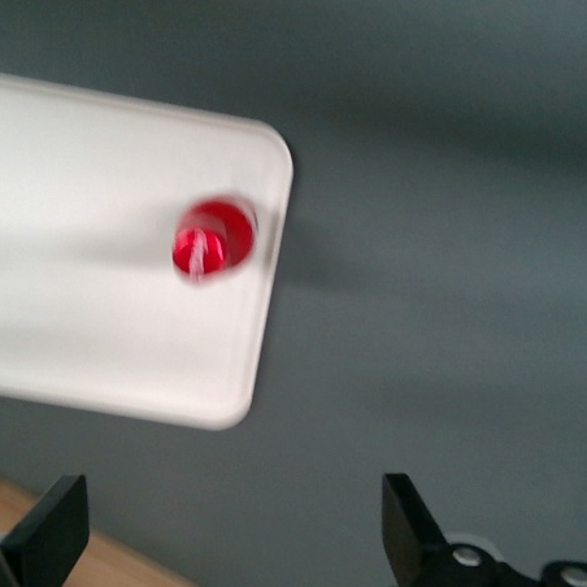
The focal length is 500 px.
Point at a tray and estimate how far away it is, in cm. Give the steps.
Location: (8, 247)
Edge pixels: (17, 397), (70, 89)
Apparent size = sqrt((70 - 17)^2 + (397 - 89)^2) = 313 px
Physical size ≈ 28.0 cm
Distance from the camera = focal length * physical size / apparent size = 500 * 28.0 / 313 = 44.7 cm
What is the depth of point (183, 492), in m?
0.499
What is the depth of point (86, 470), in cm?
49.2
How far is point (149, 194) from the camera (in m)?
0.421
